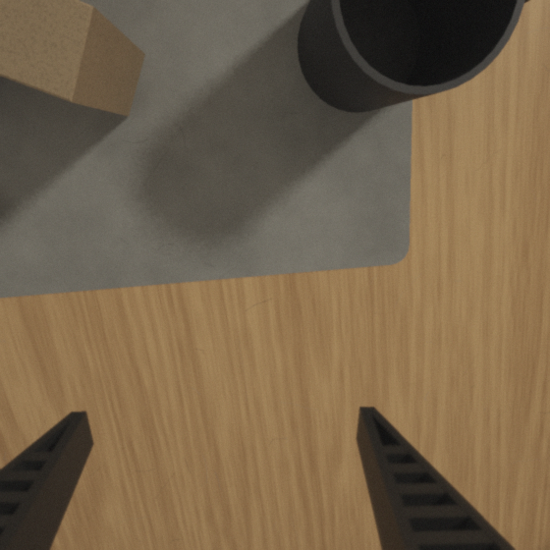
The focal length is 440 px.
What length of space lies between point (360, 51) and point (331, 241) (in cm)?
11.5

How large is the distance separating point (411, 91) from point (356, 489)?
304 millimetres

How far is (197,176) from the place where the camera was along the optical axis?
0.275 metres

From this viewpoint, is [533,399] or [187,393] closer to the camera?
[187,393]

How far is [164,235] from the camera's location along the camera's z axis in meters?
0.284

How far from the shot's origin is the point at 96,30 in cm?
17.5

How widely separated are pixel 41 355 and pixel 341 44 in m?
0.270

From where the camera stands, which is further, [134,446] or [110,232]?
[134,446]

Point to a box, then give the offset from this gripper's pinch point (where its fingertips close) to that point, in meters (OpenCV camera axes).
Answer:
[69,53], offset (-0.067, -0.122, 0.061)

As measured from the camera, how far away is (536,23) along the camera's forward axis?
264 millimetres

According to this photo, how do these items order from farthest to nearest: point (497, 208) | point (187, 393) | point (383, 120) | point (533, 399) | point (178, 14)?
point (533, 399) → point (187, 393) → point (497, 208) → point (383, 120) → point (178, 14)

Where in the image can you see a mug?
(399, 47)

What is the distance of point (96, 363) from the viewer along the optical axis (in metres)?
0.307

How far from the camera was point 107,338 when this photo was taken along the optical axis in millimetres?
302

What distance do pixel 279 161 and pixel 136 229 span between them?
0.332 feet

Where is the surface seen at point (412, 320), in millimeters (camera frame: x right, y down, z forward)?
(98, 33, 314)

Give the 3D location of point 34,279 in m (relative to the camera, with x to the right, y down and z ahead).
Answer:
(-0.156, 0.003, 0.286)

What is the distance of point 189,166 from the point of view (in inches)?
10.74

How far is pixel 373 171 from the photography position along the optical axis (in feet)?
0.924
